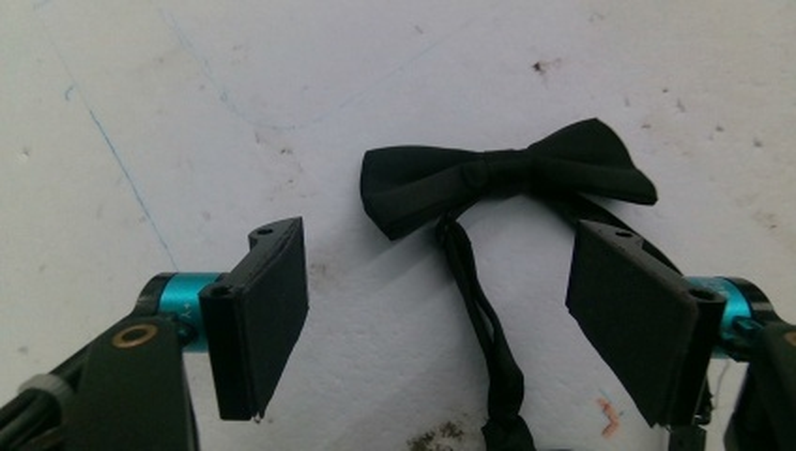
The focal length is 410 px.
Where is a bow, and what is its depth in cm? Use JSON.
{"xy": [507, 177], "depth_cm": 14.5}
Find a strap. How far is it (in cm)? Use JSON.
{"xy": [483, 311], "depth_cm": 14.1}
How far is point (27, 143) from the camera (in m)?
0.184
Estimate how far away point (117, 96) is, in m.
0.190
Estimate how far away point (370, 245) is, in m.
0.154
